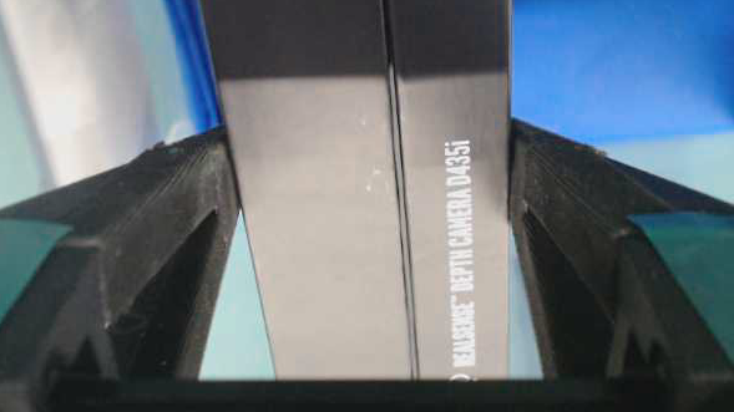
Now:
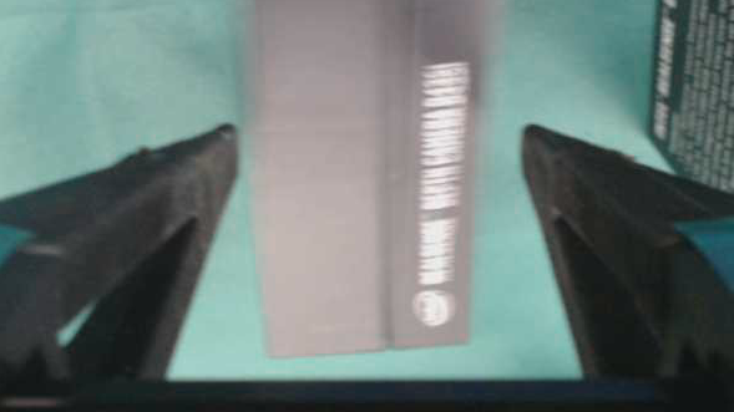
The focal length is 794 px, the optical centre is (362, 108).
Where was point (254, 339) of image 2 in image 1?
out of view
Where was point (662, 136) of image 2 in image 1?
out of view
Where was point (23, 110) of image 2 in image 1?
out of view
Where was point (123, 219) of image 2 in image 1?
on the gripper
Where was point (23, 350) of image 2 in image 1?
on the gripper
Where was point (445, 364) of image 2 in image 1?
out of view
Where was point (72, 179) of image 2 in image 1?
on the gripper
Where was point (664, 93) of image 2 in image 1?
out of view
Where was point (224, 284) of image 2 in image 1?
out of view
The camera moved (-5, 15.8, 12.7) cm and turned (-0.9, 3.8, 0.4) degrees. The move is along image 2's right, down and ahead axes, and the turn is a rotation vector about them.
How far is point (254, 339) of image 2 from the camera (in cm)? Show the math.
Same point in image 1: out of view, so can't triangulate
Estimated depth ≈ 32.4 cm
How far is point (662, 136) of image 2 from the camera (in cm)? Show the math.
Same point in image 1: out of view, so can't triangulate
Estimated depth ≈ 28.3 cm
